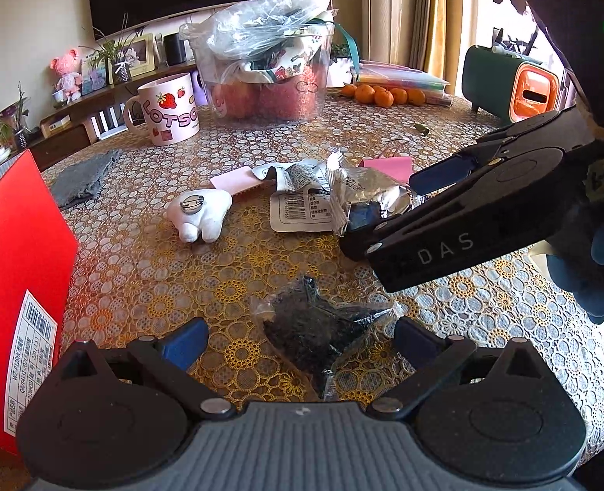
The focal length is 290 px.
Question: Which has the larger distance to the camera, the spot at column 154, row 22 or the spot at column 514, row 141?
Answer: The spot at column 154, row 22.

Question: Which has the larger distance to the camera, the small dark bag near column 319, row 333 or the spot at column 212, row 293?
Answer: The spot at column 212, row 293.

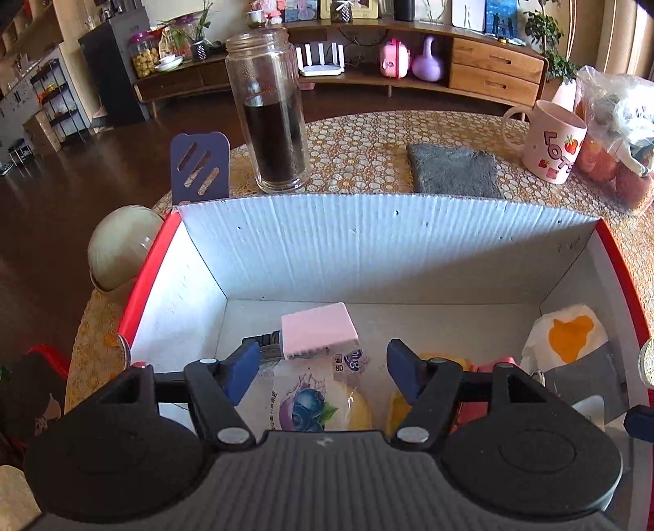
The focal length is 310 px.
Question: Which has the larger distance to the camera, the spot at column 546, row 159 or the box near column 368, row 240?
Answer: The spot at column 546, row 159.

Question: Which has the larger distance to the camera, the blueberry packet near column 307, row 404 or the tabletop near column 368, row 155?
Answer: The tabletop.

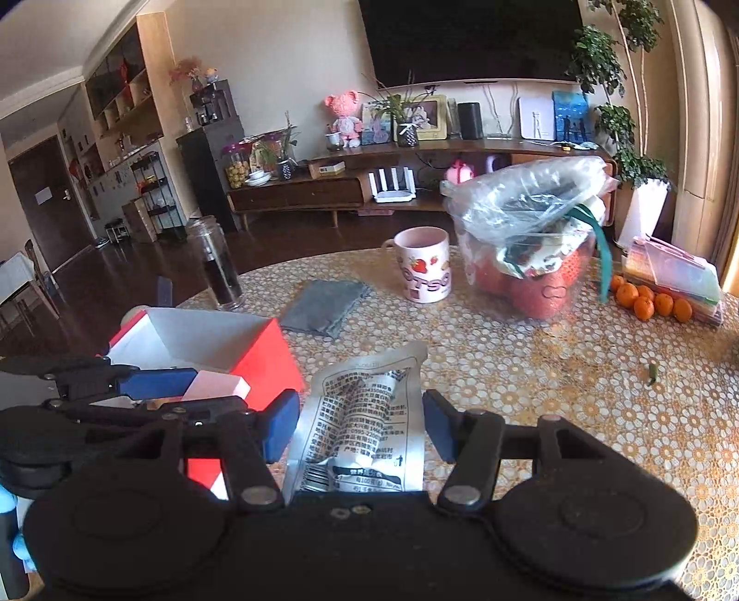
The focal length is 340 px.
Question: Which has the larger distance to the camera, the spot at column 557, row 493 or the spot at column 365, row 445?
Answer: The spot at column 365, row 445.

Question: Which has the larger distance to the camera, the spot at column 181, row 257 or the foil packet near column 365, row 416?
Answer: The spot at column 181, row 257.

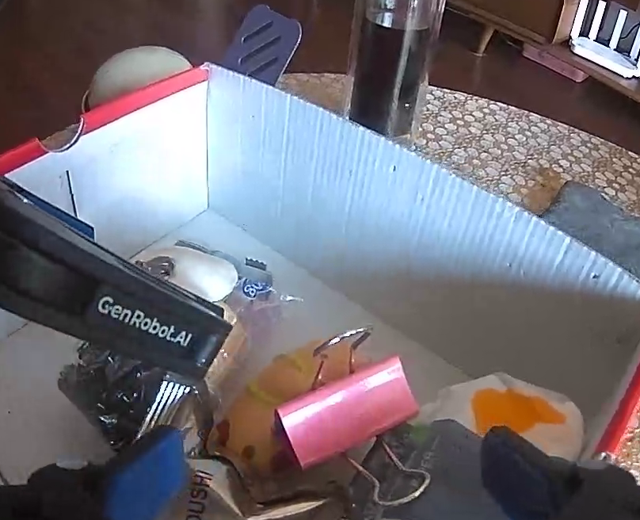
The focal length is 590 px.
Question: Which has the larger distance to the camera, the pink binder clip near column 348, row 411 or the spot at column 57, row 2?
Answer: The spot at column 57, row 2.

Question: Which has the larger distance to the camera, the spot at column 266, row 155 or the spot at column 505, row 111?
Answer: The spot at column 505, row 111.

